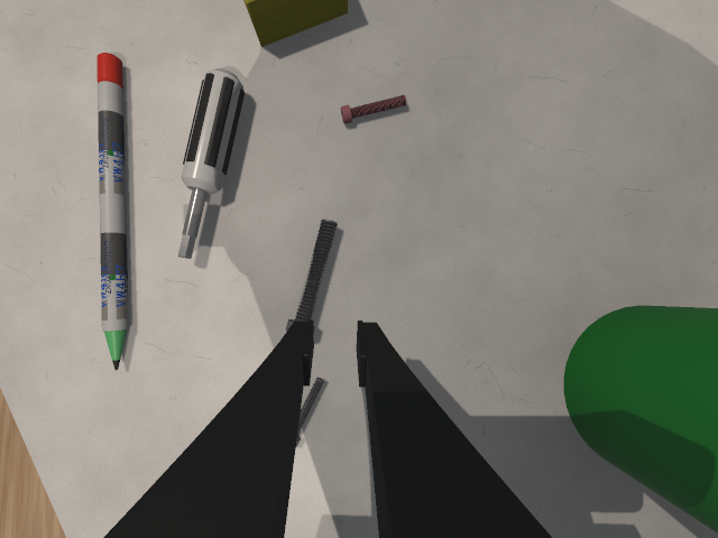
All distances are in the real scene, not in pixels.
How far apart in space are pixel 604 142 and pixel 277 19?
16.0cm

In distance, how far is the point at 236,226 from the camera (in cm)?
15.8

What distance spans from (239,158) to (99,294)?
0.093 meters

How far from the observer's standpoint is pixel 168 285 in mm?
155

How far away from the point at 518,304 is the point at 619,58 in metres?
0.125

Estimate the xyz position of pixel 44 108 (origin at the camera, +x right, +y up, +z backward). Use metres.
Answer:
(-0.159, 0.081, -0.159)

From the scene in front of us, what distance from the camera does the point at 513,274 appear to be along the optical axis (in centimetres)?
16.1

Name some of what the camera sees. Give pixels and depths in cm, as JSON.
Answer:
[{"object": "pen", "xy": [112, 204], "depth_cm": 14.8}, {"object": "bolt", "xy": [309, 404], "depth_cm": 14.9}, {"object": "mug", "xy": [701, 410], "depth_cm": 10.0}, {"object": "screwdriver", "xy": [209, 146], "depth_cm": 14.3}]

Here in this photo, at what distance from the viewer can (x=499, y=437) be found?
6.12 inches

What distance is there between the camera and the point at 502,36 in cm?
16.9

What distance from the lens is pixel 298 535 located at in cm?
15.0

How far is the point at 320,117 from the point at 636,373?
16.1 centimetres

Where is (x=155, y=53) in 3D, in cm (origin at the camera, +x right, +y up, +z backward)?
(-10.3, 10.8, -16.3)

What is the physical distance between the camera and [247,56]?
16.4 cm

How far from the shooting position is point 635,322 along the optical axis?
0.141m
